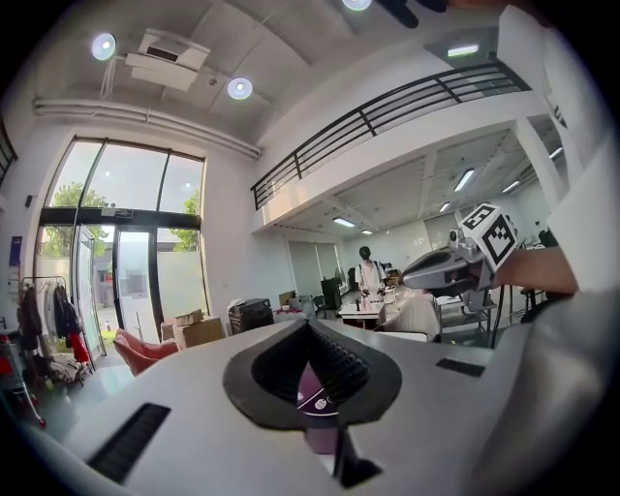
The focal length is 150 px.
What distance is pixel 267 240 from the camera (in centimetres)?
393.2

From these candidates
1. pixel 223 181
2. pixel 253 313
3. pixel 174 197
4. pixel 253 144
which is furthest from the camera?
pixel 253 144

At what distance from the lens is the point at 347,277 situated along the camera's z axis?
20.762 feet

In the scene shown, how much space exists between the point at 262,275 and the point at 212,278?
1196 mm

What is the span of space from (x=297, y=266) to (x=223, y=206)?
9.097ft

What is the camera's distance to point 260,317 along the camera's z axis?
2.244 m

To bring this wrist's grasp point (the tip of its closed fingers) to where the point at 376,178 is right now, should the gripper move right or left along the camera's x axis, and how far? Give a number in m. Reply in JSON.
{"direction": "right", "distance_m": 1.370}

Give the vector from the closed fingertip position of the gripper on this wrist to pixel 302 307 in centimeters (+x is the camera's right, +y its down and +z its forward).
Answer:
(-9.5, 144.6, 345.0)

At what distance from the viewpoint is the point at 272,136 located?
3.530 metres

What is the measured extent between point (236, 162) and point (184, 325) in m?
4.172

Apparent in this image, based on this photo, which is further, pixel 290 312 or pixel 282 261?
pixel 282 261

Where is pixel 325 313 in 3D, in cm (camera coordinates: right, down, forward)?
(57.6, 198.4, 423.5)

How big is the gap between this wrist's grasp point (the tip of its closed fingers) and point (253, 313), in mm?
2436

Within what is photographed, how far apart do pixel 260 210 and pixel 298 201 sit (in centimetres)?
119.8

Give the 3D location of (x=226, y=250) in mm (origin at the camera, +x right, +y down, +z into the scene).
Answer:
(-1751, 39, 2976)

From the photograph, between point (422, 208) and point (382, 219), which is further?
point (382, 219)

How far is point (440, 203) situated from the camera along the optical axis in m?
4.035

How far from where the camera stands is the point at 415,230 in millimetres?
5261

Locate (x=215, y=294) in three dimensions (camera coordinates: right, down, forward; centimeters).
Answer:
(-180.5, 92.6, 257.8)

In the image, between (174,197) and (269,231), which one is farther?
(269,231)

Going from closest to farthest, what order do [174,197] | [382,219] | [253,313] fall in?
[253,313] < [174,197] < [382,219]

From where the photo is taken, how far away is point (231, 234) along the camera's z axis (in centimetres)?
314.0

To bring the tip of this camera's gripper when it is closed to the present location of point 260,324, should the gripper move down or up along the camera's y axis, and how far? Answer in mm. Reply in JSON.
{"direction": "down", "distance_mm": 1197}

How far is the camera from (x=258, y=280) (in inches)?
134.05

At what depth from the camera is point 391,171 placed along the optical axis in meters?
2.352

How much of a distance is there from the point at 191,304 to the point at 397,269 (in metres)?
6.990

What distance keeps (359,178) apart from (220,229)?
297.0 cm
